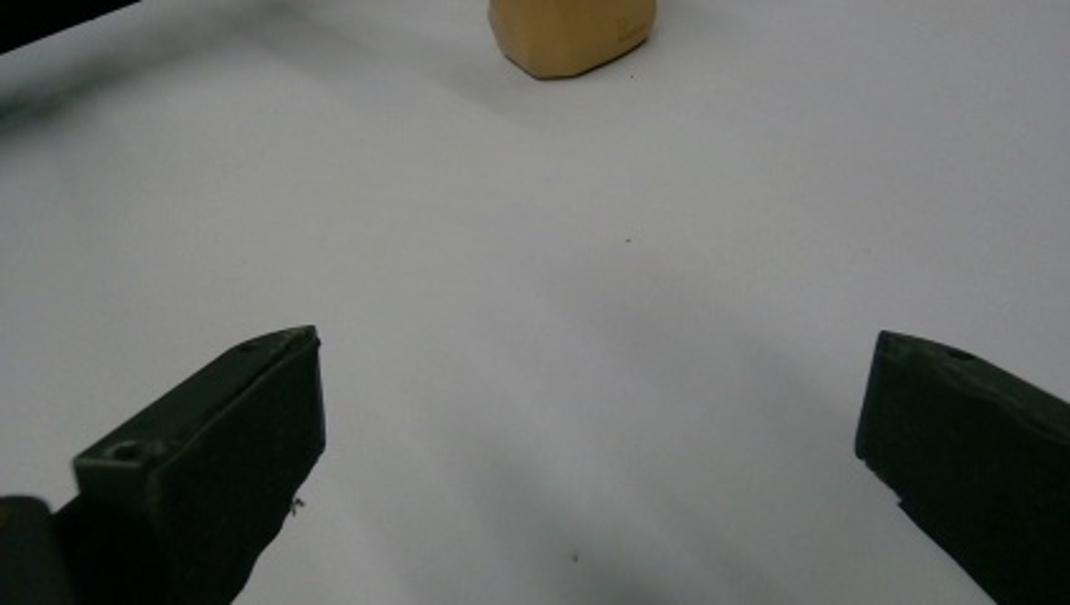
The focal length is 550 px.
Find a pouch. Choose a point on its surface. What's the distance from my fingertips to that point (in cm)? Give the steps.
Where the fingertips would meet: pixel (577, 334), depth ~ 11.2 cm
Pouch: pixel (574, 34), depth ~ 25.8 cm
Forward = object depth - fingertip depth = 25.8 - 11.2 = 14.6 cm
Right of the fingertips ~ 1.0 cm
Down from the fingertips ~ -13.3 cm
Straight-line distance = sqrt(forward**2 + right**2 + down**2) = sqrt(14.6**2 + 1.0**2 + (-13.3)**2) = 19.8 cm
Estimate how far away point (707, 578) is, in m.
0.125
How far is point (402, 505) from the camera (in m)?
0.151
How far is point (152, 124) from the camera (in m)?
0.332
